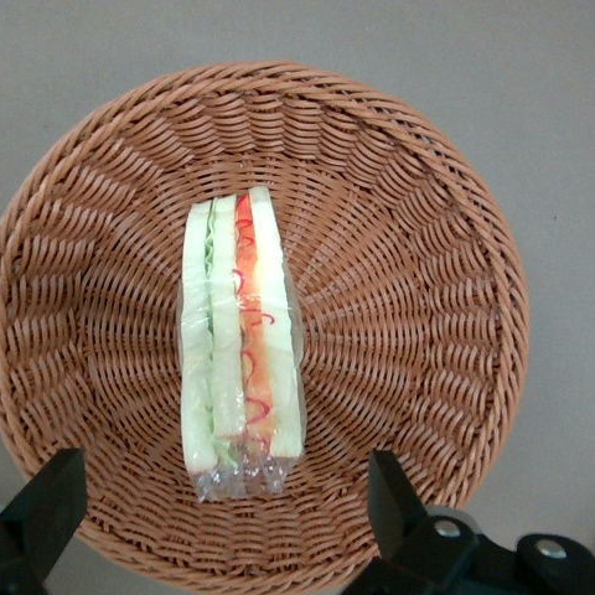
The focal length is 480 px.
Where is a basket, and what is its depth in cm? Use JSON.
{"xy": [399, 236], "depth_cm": 28.8}
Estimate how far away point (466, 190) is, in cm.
24.4
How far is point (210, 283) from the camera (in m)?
0.227
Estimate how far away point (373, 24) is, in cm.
28.3
